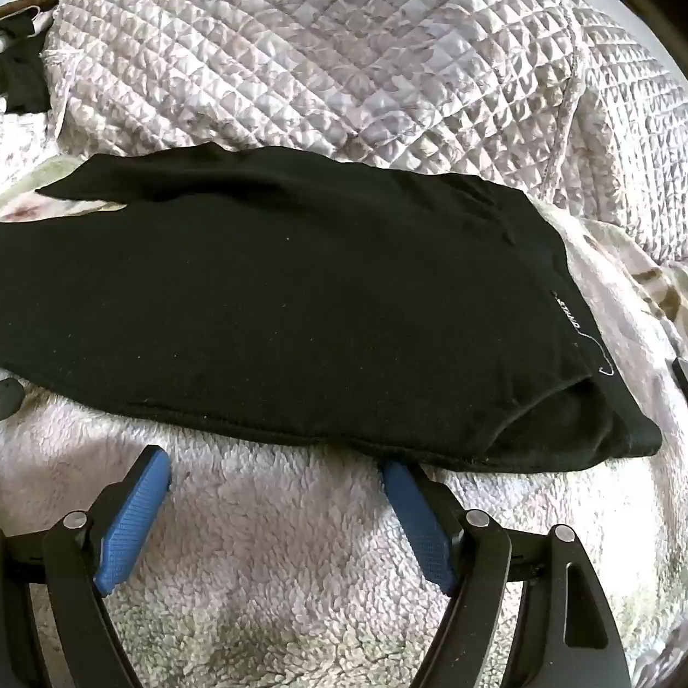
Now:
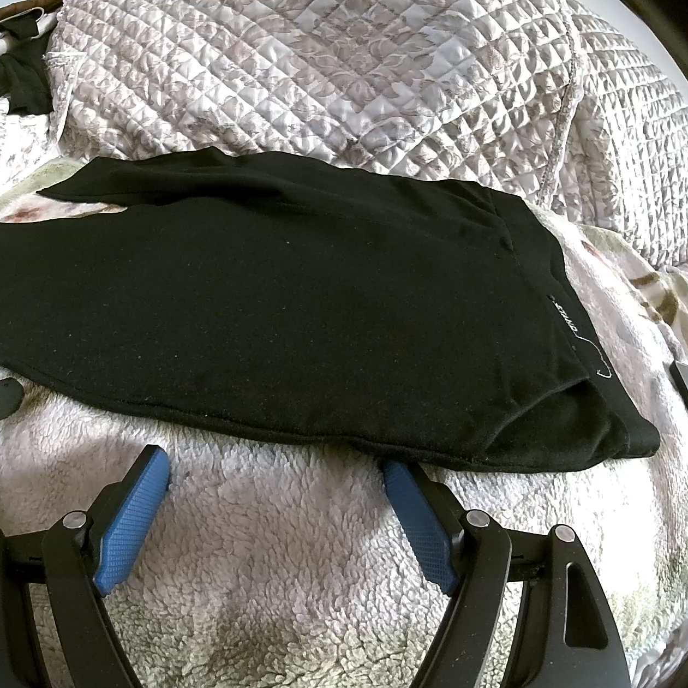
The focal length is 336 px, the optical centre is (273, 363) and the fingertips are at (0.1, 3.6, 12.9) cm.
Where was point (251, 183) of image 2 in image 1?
[250, 178]
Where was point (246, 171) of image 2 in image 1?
[246, 166]
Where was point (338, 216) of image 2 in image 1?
[338, 211]
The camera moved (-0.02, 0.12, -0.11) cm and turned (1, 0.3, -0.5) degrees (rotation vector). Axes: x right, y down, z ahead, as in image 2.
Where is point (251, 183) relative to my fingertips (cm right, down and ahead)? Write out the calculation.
Same point in image 1: (250, 178)
Lens distortion: too large to triangulate
Depth by eye ≈ 24.1 cm
Right of the camera ≈ -1.8 cm
Down from the camera ≈ -14.5 cm
From the fingertips = (right, down, depth) - fingertips = (-1.8, -14.5, 24.1) - (0.1, 3.6, 12.9) = (-1.9, -18.1, 11.2) cm
Is that point where the fingertips would close? no
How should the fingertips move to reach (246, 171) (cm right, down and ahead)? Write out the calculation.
Same point in image 1: (246, 166)
Lens distortion: too large to triangulate
Depth by eye ≈ 27.3 cm
Right of the camera ≈ -2.4 cm
Down from the camera ≈ -17.7 cm
From the fingertips = (right, down, depth) - fingertips = (-2.4, -17.7, 27.3) - (0.1, 3.6, 12.9) = (-2.5, -21.3, 14.4) cm
Is that point where the fingertips would close? no
